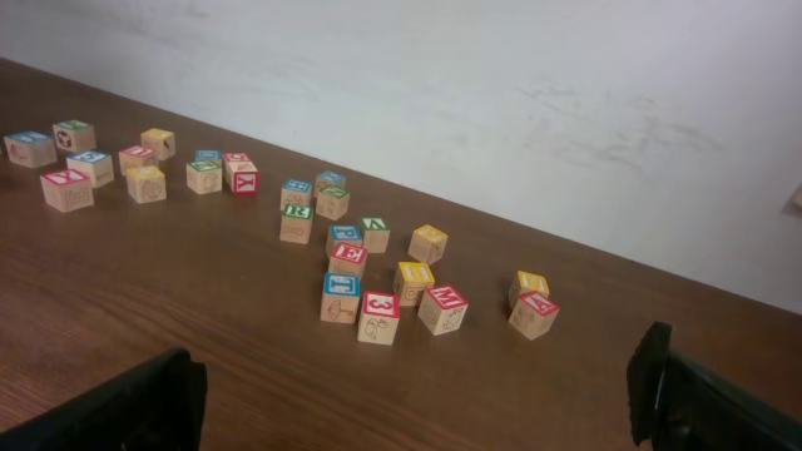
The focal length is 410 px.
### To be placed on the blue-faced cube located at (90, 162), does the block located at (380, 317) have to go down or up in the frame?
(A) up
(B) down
(A)

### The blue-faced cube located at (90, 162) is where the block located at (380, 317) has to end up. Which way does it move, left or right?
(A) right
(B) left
(B)

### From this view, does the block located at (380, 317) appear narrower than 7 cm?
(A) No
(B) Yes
(B)

